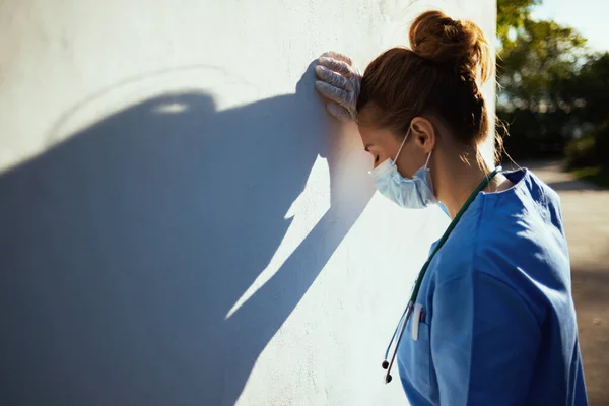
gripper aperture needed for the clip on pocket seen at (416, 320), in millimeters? about 13 millimeters
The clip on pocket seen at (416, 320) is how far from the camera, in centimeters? about 138 centimeters
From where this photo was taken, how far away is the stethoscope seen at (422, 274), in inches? about 56 inches
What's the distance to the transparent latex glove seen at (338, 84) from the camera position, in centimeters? about 151 centimeters
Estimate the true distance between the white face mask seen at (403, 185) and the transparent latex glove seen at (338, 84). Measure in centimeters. about 20 centimeters
